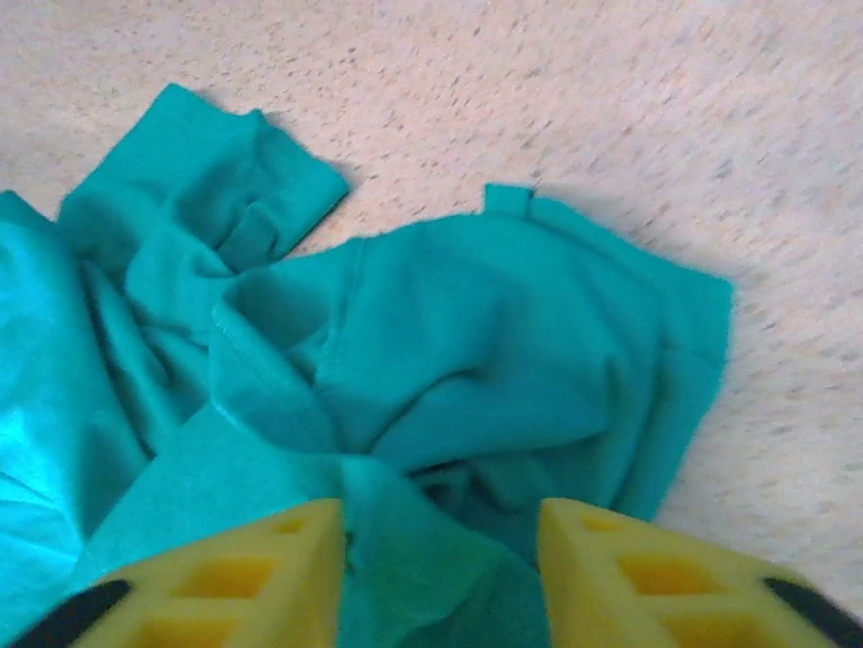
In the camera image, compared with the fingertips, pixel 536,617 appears lower.
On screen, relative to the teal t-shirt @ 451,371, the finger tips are lower.
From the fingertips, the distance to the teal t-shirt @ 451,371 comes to 5.5 centimetres.
